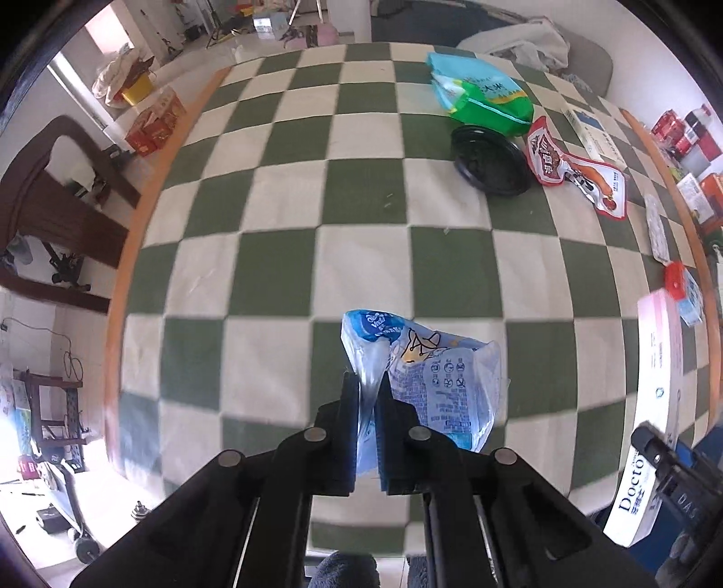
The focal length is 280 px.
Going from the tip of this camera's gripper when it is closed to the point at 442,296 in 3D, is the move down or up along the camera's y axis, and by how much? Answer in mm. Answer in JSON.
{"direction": "up", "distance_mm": 43}

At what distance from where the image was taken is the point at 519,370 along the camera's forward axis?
0.189 metres

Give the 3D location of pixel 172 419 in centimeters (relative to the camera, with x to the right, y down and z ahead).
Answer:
(-17.0, 10.0, 18.9)

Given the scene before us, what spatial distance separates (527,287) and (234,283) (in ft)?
0.810

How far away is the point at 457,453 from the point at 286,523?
1.84 inches

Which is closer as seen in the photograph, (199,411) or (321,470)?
(321,470)

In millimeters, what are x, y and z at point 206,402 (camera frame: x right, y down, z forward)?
(-129, 79, 193)

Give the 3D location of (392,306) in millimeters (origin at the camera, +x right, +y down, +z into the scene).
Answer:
(22, 0, 206)

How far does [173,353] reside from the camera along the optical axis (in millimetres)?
204

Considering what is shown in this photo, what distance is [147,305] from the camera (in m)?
0.216

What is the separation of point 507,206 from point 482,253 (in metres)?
0.062

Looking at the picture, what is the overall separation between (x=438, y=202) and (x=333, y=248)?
101 millimetres

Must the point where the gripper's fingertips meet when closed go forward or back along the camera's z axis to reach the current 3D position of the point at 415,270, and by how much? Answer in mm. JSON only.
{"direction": "forward", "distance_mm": 82}

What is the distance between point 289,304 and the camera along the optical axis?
0.689 feet

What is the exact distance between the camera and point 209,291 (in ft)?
0.709

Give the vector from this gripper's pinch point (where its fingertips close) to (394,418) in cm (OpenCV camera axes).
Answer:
(1.0, 0.1, -4.6)

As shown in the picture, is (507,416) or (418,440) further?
(507,416)

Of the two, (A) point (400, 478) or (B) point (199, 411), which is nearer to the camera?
(A) point (400, 478)

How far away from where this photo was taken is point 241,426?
188 millimetres

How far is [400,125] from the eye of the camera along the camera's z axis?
0.827ft

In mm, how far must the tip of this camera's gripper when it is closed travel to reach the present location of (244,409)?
119

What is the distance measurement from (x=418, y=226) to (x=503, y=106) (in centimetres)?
19.2

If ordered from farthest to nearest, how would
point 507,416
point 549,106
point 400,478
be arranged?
1. point 549,106
2. point 507,416
3. point 400,478

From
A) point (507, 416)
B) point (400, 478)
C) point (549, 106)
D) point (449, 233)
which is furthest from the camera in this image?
point (549, 106)

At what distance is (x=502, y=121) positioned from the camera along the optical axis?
22.3 centimetres

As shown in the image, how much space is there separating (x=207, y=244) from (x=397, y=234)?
17.6 cm

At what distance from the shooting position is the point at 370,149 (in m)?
0.244
